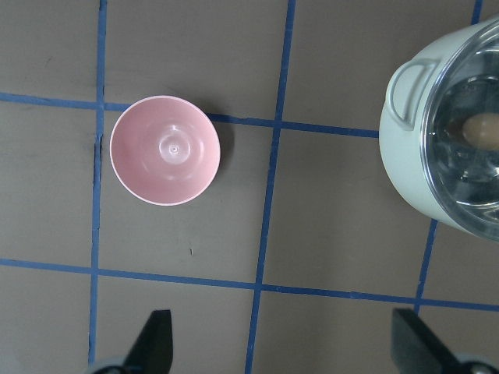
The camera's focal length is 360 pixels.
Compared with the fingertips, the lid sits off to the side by 9.7 inches to the right.
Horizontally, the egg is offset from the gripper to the right.
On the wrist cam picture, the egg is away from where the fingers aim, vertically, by 3.9 inches up.
